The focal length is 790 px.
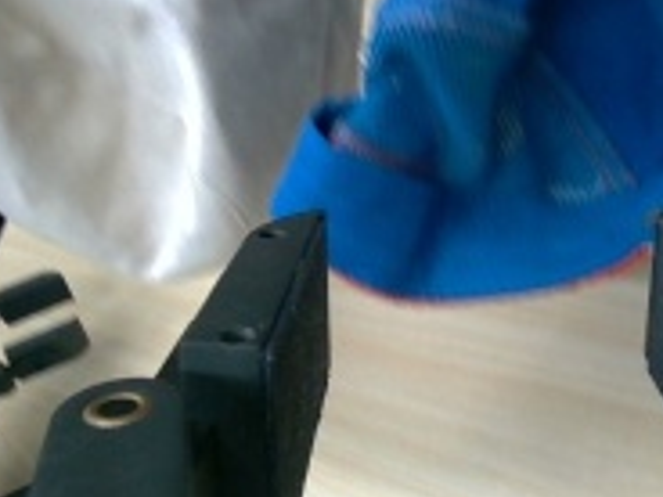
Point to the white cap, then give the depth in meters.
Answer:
[95,9], 0.227 meters

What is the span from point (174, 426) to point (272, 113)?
0.619 ft

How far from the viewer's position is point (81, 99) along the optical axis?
24.8 centimetres

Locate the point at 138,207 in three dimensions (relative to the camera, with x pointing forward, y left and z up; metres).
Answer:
(0.268, 0.063, 0.014)

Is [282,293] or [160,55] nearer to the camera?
[282,293]

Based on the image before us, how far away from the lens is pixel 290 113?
0.255m

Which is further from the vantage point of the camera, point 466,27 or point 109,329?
point 109,329

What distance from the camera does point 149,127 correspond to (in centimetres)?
25.2

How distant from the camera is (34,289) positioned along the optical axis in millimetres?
477

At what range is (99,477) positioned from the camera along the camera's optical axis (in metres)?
0.063

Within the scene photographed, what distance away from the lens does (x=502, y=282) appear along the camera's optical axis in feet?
0.680

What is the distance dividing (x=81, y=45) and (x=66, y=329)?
0.241 meters

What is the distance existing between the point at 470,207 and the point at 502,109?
0.029 meters

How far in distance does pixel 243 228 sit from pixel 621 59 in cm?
12.8

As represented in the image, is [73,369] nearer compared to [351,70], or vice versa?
[351,70]

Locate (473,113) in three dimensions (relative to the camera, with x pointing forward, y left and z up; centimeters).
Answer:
(18.9, -3.5, 3.3)

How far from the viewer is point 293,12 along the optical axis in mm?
243

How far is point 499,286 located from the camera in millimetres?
207
